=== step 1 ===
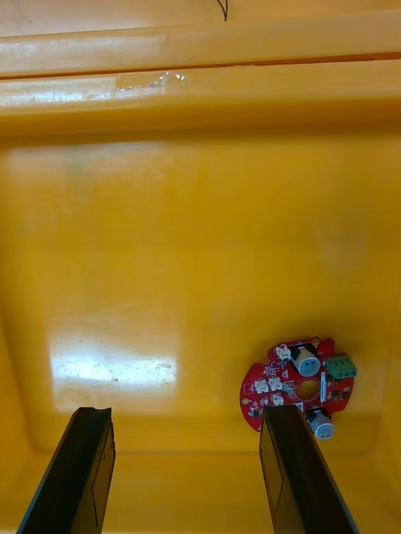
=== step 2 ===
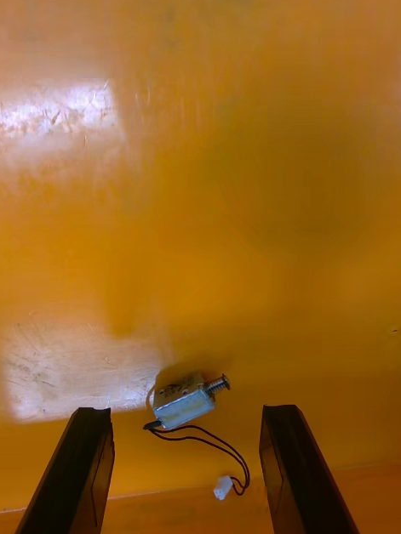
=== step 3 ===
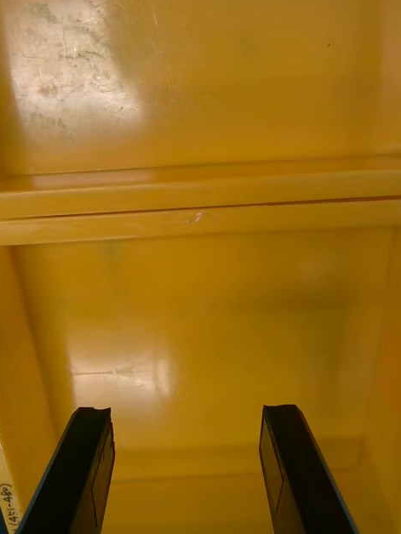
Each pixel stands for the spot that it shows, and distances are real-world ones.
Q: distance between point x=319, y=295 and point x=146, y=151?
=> About 179 millimetres.
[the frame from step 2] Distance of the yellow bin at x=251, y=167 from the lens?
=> About 101 millimetres.
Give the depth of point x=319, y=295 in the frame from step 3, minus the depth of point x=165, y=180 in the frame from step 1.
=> 63 millimetres.
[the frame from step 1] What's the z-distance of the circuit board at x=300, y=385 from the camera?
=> About 256 millimetres.
